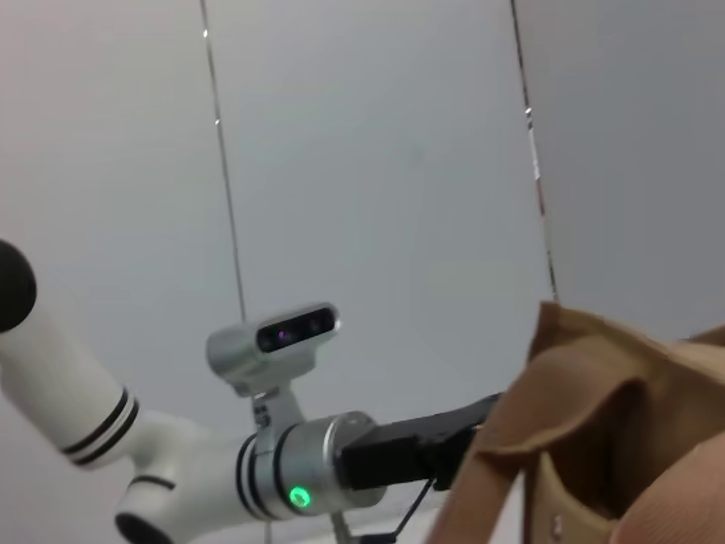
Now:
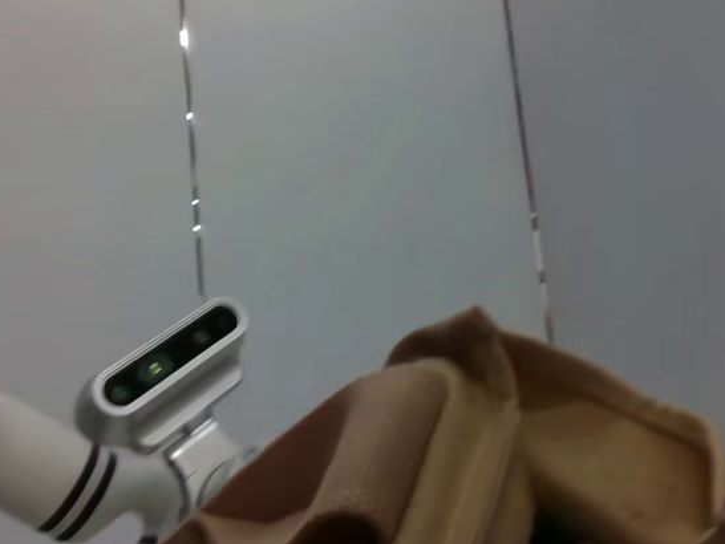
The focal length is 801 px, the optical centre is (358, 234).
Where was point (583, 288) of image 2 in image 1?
[575, 179]
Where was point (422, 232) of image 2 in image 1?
[426, 136]
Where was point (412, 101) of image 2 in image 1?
[411, 11]
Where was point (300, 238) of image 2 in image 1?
[315, 146]
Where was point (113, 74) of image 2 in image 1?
out of view
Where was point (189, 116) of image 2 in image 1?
[206, 33]
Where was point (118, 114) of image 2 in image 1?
[140, 36]
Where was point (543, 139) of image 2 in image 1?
[535, 43]
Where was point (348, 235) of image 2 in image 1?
[359, 142]
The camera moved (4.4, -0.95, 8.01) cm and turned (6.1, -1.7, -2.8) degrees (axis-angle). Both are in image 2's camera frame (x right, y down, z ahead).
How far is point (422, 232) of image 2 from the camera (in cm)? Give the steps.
Same point in image 1: (426, 136)
Lens distortion: small
With the camera's turn undone = (426, 136) rotated by (-6.1, 1.7, 2.8) degrees = (452, 226)
Shift in x = 452 - 422 = 30 px
Pixels from centre = 452 - 358 = 94 px
Depth = (focal length × move right - pixels from centre × move ahead) / shift = (801 × 4.4 - 94 × 8.01) / 30 = (3524.4 - 752.94) / 30 = 2771.46 / 30 = 92.4 cm
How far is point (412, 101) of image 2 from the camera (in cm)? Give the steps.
Same point in image 1: (411, 11)
Lens distortion: small
With the camera's turn undone = (411, 11) rotated by (-6.1, 1.7, 2.8) degrees = (442, 103)
Shift in x = 442 - 412 = 30 px
Pixels from centre = 442 - 358 = 84 px
Depth = (focal length × move right - pixels from centre × move ahead) / shift = (801 × 4.4 - 84 × 8.01) / 30 = (3524.4 - 672.84) / 30 = 2851.56 / 30 = 95.1 cm
